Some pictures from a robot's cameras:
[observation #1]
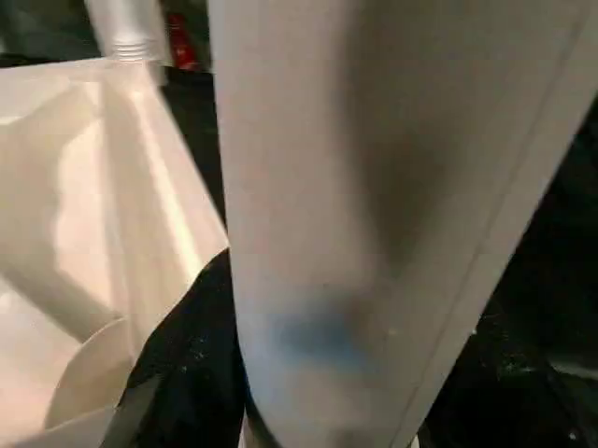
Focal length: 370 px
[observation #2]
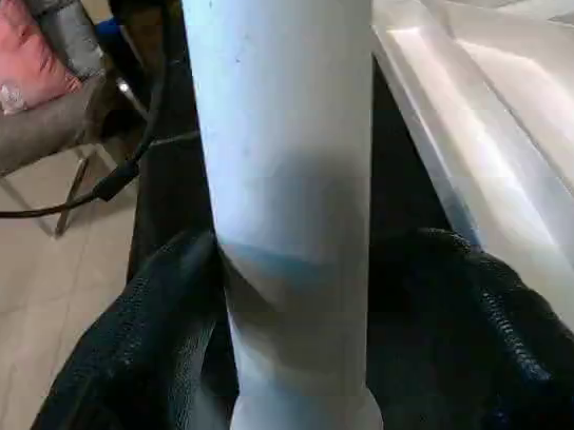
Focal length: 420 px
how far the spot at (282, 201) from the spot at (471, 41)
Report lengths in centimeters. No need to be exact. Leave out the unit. 44
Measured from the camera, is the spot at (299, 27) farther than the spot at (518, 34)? No
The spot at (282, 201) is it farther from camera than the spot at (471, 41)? No
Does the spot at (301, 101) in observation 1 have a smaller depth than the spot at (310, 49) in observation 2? Yes
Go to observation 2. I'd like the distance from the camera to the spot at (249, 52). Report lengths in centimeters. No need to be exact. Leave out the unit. 8
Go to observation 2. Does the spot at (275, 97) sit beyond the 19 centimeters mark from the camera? No
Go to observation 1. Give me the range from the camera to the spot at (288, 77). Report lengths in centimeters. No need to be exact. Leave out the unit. 4
